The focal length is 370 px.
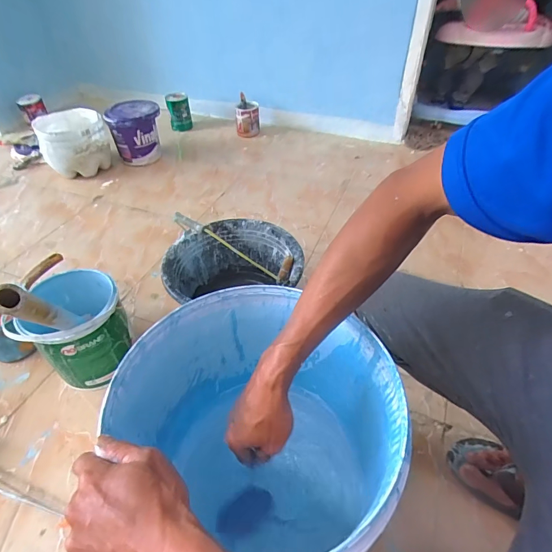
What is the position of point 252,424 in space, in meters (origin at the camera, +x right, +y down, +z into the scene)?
(-0.024, 0.153, 0.380)

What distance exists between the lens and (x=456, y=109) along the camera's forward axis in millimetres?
1708

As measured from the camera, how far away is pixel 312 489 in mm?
586

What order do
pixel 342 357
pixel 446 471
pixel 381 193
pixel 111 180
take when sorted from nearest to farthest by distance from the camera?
pixel 381 193
pixel 342 357
pixel 446 471
pixel 111 180

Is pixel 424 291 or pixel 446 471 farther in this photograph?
pixel 446 471

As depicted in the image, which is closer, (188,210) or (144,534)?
(144,534)

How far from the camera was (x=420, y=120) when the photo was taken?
162.7 cm

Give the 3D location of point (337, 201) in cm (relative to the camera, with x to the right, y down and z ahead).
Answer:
(21.1, -25.1, 126.9)

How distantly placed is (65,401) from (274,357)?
0.60 metres

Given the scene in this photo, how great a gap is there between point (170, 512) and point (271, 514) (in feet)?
1.18

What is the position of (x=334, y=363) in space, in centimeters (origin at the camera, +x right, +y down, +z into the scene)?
(8.1, 12.2, 51.4)

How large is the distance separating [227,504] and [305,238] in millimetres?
739

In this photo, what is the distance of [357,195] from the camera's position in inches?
50.57

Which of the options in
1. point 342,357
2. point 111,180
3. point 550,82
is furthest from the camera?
point 111,180

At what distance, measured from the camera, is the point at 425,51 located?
1.47 m

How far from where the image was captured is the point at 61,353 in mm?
689

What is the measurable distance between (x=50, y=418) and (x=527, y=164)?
2.836ft

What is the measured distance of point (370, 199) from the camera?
376 mm

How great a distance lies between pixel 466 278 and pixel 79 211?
1.22 meters

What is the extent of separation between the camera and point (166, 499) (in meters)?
0.27

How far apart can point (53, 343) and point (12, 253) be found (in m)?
0.60

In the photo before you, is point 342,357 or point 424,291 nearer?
point 342,357

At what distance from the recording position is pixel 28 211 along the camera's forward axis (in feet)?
3.87
